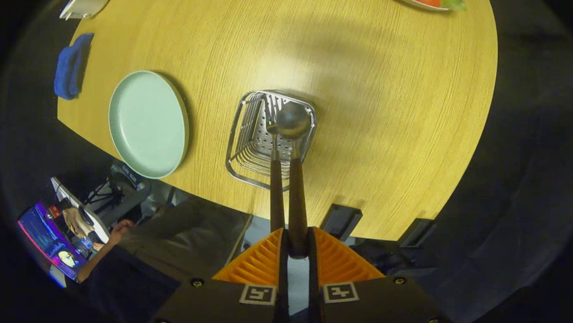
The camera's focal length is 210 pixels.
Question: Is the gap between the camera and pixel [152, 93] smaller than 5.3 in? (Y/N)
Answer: N.

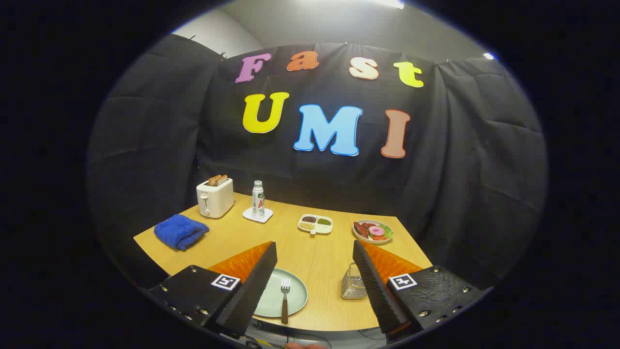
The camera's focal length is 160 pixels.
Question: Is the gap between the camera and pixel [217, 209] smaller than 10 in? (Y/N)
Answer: N.

